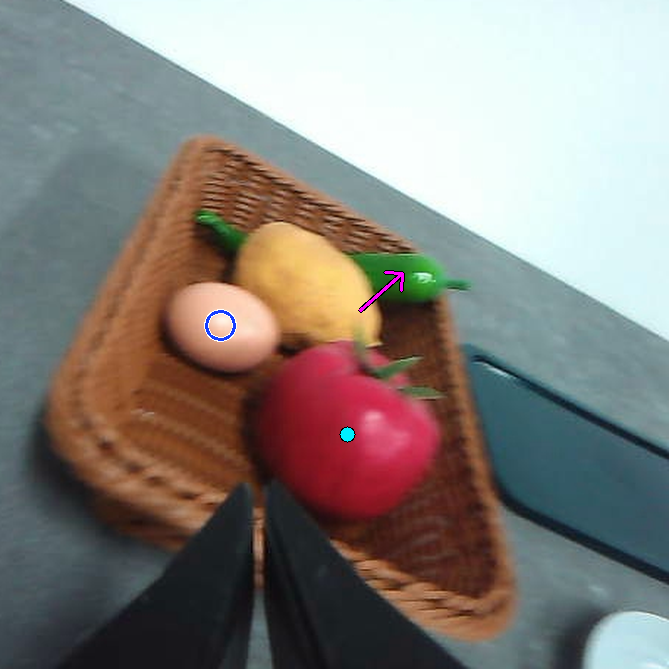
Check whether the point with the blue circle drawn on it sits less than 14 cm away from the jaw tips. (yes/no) No.
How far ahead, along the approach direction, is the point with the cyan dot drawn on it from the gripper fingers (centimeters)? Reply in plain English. 13.2 cm more.
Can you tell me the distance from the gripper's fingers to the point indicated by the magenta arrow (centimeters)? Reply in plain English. Roughly 31.7 cm.
